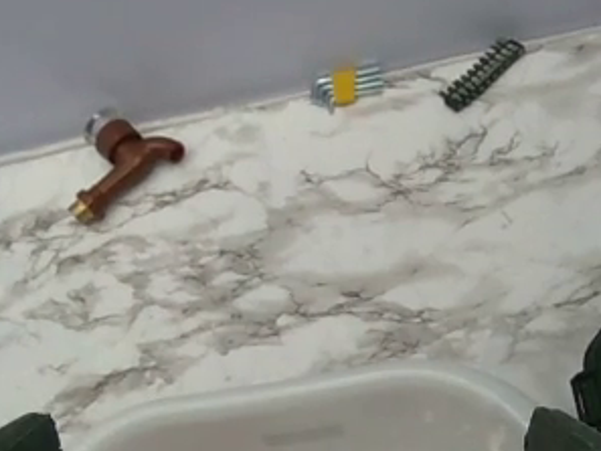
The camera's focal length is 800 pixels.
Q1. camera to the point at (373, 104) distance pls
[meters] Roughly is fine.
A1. 0.67

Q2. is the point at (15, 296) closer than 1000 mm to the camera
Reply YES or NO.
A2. YES.

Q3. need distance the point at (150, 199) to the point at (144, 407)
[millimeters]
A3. 299

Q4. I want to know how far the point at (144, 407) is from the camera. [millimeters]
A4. 416

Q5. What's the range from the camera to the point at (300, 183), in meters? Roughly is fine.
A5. 0.65

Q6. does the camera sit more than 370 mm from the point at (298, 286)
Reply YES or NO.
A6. YES.

